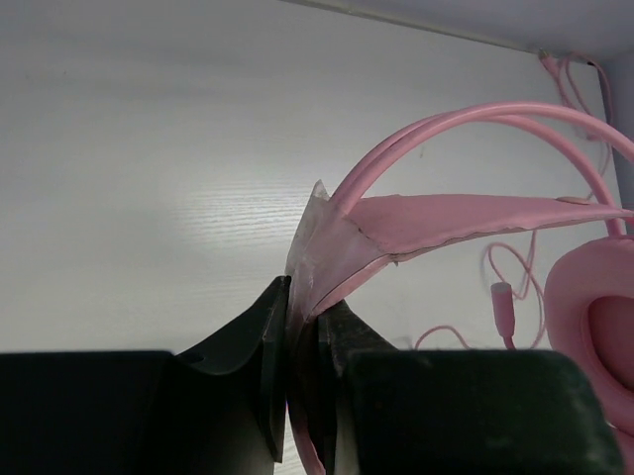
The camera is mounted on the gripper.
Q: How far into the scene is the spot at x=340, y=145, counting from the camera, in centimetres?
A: I'd say 48.1 centimetres.
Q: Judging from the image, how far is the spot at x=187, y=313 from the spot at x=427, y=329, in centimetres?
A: About 29.6 centimetres apart.
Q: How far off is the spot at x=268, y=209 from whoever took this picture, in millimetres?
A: I'd estimate 433 millimetres.
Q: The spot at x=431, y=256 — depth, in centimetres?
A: Depth: 51.6 centimetres.
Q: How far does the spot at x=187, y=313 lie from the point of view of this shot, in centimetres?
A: The spot at x=187, y=313 sits about 38.4 centimetres away.
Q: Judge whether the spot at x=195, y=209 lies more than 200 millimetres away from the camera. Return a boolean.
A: True
